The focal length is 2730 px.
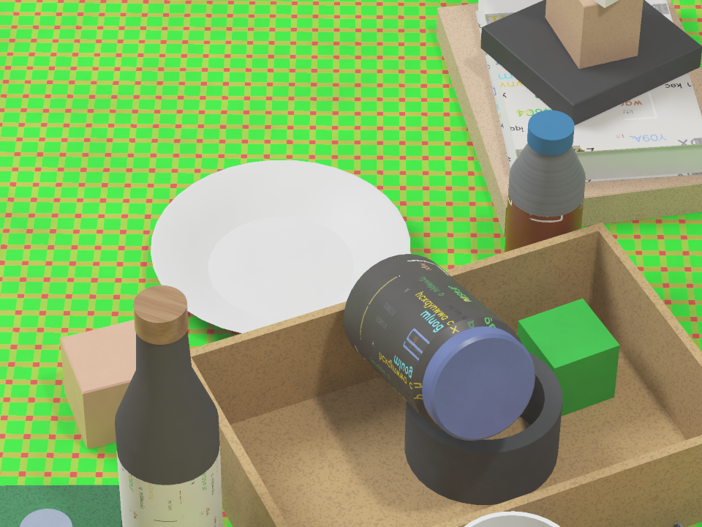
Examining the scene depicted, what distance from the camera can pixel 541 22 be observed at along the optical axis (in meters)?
1.949

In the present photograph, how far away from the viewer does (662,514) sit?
1686 millimetres

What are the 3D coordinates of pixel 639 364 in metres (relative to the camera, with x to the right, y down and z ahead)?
(0.189, 0.066, 1.793)

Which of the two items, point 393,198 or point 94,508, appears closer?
point 94,508

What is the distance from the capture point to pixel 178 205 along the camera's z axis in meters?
1.888

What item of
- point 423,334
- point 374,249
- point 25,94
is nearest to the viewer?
point 423,334

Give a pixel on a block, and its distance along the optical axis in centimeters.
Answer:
(574, 353), 174.5 centimeters

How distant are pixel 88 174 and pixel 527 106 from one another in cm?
31.5

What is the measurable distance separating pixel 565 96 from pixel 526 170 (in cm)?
12.7

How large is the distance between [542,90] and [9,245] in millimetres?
385

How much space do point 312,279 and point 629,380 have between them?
228 millimetres

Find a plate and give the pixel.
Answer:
(273, 241)

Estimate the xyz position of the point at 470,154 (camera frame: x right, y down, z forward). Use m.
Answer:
(0.086, -0.078, 1.962)

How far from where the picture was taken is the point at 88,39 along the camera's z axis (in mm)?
2055

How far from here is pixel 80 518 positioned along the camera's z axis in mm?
1670

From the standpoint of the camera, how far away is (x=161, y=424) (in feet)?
5.084

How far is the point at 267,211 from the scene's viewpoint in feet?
6.258

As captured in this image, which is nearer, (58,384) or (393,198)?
(58,384)

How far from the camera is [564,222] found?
179.5 centimetres
